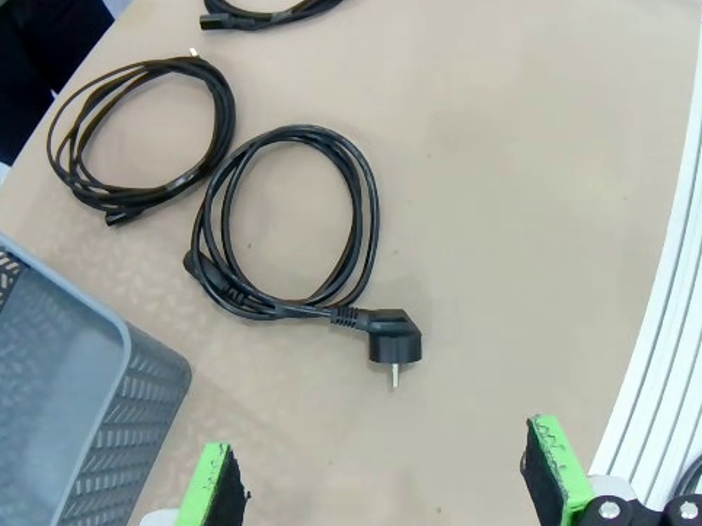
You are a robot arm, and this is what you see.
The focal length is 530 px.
(1) The surface at 79,69 is how far from the camera? Tell me briefly.
Solution: Around 0.486 metres.
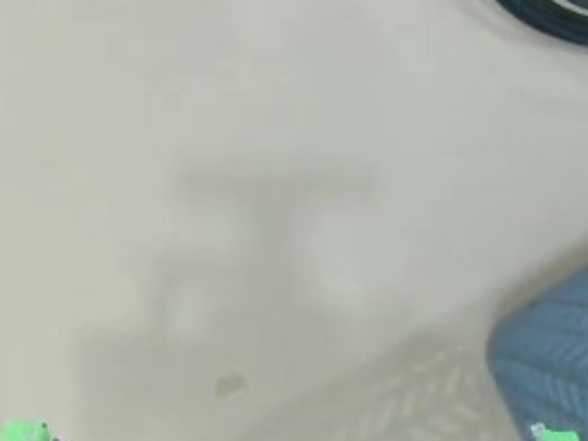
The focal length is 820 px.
(2) The surface at 200,215 is how far from the camera? Tell me briefly.
Solution: Around 0.333 metres.
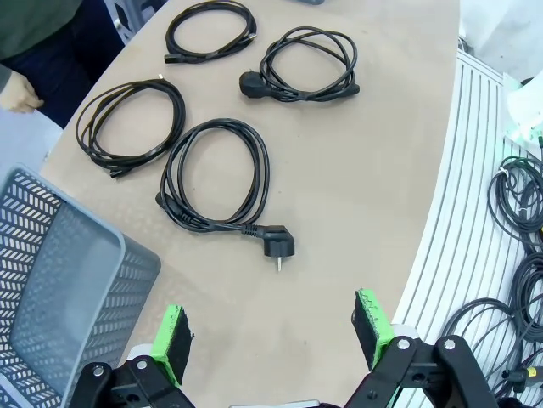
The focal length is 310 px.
(3) The surface at 249,382 is how far from the camera? Tell me briefly.
Solution: Around 0.345 metres.
